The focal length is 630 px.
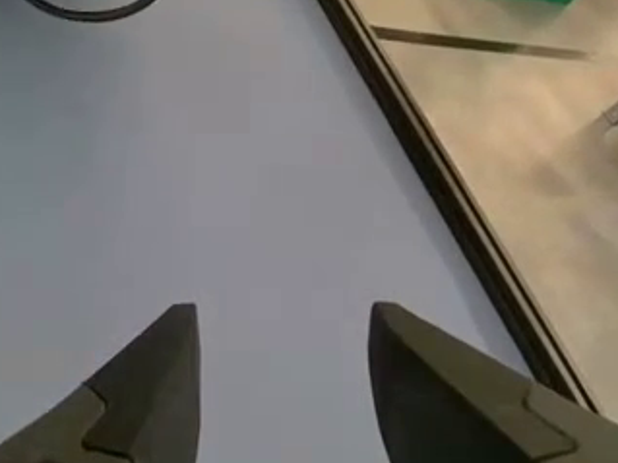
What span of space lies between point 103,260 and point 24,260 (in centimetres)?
3.9

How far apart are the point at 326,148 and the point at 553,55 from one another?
114.50 inches

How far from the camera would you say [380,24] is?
2.390m

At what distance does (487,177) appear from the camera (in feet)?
7.200

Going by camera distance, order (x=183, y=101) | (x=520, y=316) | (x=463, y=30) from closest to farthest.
(x=183, y=101) → (x=520, y=316) → (x=463, y=30)

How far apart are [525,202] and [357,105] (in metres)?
1.862

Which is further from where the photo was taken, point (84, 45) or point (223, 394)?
point (84, 45)

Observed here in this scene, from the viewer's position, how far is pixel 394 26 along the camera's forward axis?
243.8 centimetres

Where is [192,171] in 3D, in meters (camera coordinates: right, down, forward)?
(-0.070, -0.036, 0.373)

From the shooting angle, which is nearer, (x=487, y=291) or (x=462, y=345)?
(x=462, y=345)

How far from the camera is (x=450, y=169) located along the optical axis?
489mm

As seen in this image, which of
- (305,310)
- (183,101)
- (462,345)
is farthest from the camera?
(183,101)

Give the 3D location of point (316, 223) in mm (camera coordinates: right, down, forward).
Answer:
(3, -5, 403)

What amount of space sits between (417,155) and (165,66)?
0.200 metres

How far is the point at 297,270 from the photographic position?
0.373m

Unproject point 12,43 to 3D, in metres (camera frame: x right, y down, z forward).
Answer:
(-0.175, -0.111, 0.352)

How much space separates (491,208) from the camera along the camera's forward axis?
2.107 m

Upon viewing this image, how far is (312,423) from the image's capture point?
32.3cm

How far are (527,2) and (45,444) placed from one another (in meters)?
3.534

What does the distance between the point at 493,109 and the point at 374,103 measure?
2.088 metres

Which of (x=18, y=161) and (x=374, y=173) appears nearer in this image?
(x=18, y=161)

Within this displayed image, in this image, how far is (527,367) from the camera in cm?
43.2

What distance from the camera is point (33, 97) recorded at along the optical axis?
1.110ft
